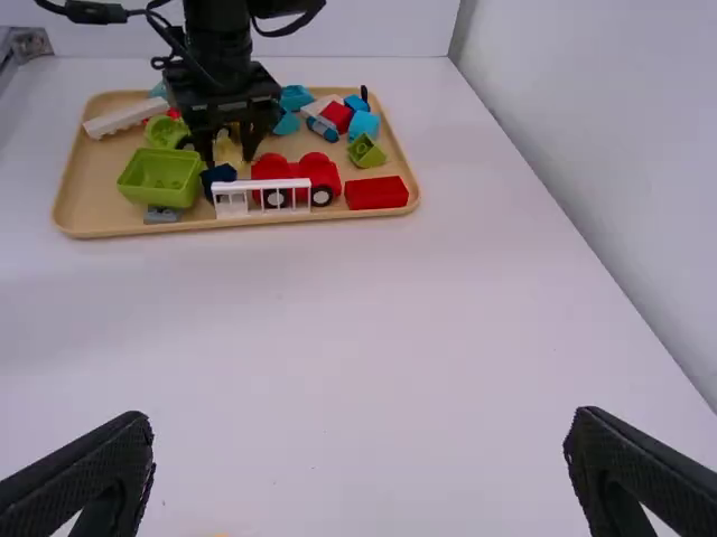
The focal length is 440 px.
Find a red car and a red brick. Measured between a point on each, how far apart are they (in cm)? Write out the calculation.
Red car: at (319, 178), depth: about 46.6 cm
Red brick: at (378, 194), depth: about 47.4 cm
Offset in the image plane: about 6.4 cm
Depth offset = 47.4 - 46.6 = 0.8 cm
Distance = sqrt(offset in the image plane^2 + depth offset^2) = sqrt(6.4^2 + 0.8^2) = 6.4 cm
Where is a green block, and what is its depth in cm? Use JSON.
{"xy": [160, 175], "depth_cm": 44.8}
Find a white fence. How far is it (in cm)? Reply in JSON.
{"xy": [263, 198], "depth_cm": 44.6}
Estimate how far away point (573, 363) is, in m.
0.39
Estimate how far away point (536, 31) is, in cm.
58.4
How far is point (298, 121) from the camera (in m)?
0.56
